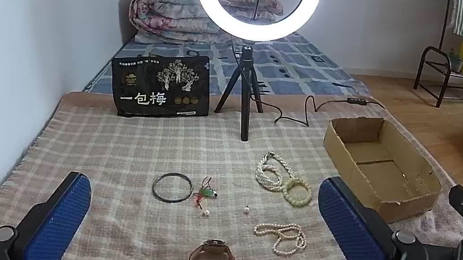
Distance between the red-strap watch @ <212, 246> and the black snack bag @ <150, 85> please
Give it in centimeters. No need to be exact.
41 centimeters
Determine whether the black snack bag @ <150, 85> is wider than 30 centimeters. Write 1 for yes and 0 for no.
0
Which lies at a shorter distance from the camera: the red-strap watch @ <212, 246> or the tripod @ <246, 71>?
the red-strap watch
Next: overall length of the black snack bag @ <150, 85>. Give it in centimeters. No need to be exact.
23 centimeters
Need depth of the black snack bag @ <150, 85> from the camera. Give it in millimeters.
649 millimeters
